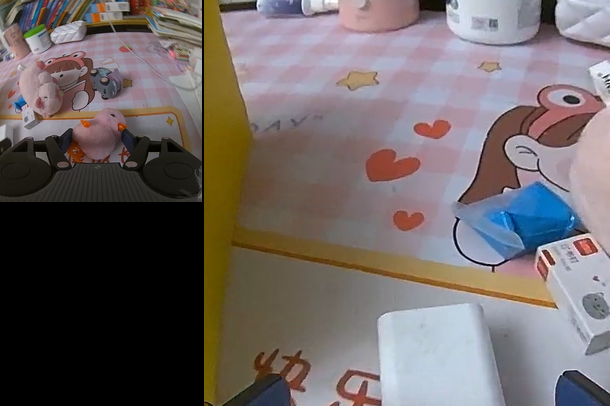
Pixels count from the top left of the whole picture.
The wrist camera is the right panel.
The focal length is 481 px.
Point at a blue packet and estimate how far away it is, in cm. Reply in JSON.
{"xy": [520, 218], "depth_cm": 22.3}
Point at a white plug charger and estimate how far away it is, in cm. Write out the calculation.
Location: (437, 375)
Endpoints: (381, 400), (501, 386)
Size in the image = sqrt((501 - 381)^2 + (400 - 386)^2) = 121 px
Actual size: about 4.3 cm
Depth = focal length * actual size / size in the image = 481 * 4.3 / 121 = 17.1 cm
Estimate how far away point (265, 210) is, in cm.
26.8
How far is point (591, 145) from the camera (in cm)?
20.8
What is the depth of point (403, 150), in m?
0.301
